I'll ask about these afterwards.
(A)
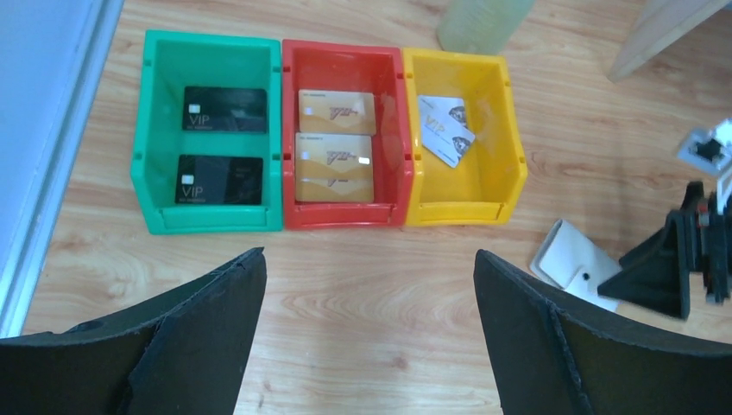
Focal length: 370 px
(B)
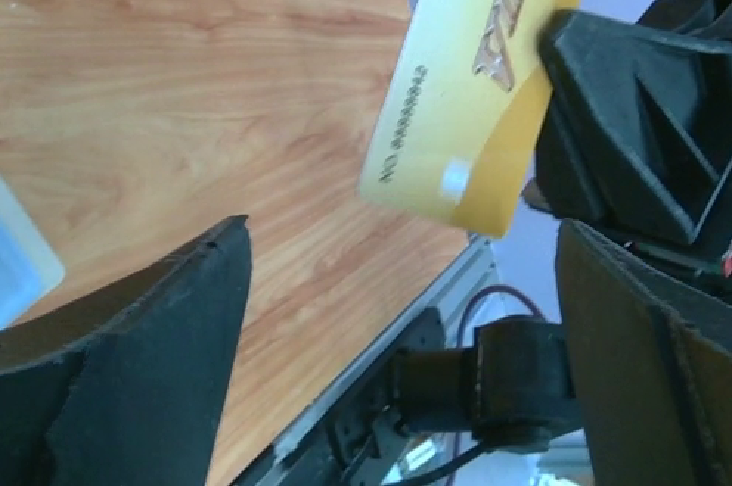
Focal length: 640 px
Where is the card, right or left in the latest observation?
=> Right
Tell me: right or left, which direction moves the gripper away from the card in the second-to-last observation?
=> Right
